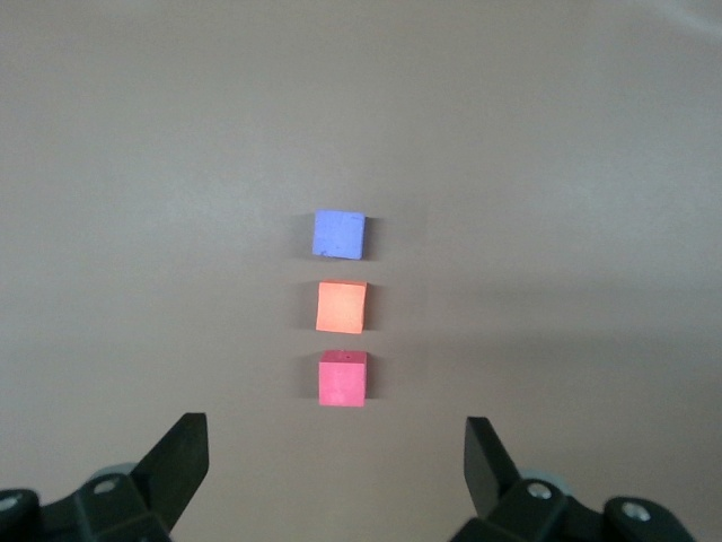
Q1. Tell me how far into the scene the purple-blue cube seen at (340, 228) sits, measured from the camera.
A1. 0.559 m.

Q2. Would the tool's pointing direction hit within 0.008 m of the orange block? True or false?
A2. False.

Q3. The purple-blue cube seen at (340, 228) - up or down from the tool axis in the wrist image?
A3. Up.

